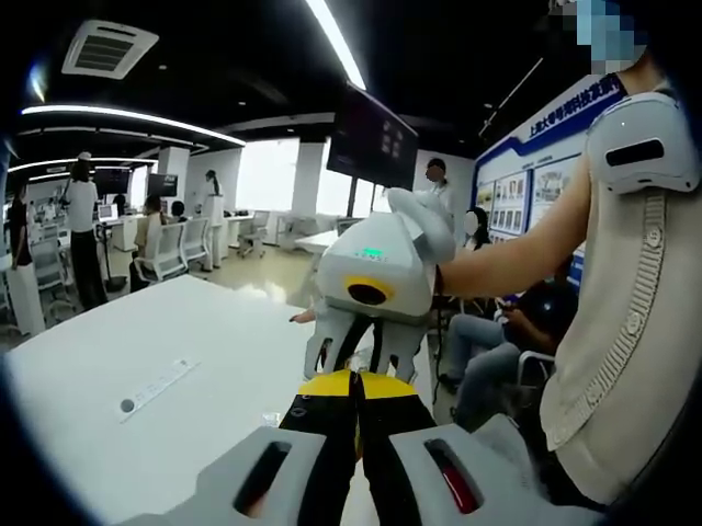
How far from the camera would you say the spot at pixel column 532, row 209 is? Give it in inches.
72.1 in.
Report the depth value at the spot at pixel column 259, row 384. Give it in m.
0.448 m.
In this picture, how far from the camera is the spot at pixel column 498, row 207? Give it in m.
2.817 m.
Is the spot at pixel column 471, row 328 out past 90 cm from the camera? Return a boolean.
True
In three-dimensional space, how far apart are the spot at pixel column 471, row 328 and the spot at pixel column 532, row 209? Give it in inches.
60.7 in.
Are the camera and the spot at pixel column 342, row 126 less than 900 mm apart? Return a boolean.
True
